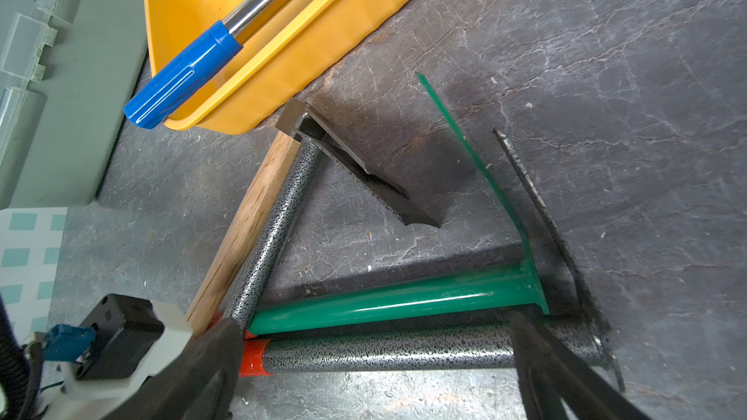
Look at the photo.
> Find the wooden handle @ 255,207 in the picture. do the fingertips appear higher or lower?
Lower.
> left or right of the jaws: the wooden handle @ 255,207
Left.
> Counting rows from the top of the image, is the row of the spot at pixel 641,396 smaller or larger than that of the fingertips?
Larger.
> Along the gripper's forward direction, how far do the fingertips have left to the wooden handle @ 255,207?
14.3 centimetres.
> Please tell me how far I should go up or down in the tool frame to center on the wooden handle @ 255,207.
Down by 3.7 centimetres.
